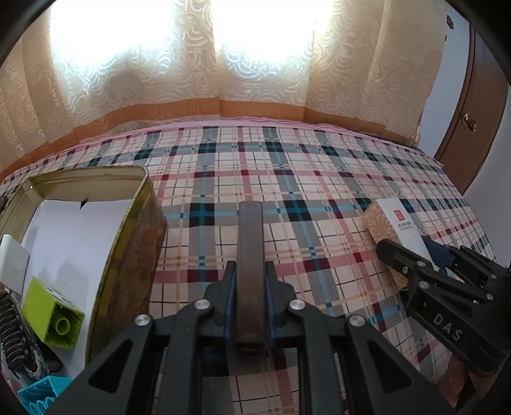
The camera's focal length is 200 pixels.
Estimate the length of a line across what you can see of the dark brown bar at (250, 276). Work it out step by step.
Actual size ≈ 1.6 cm
Endpoints: (236, 276), (264, 276)
Apparent size = 264 − 236 = 28 px
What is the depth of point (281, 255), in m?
0.141
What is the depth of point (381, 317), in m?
0.109
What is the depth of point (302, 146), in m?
0.246
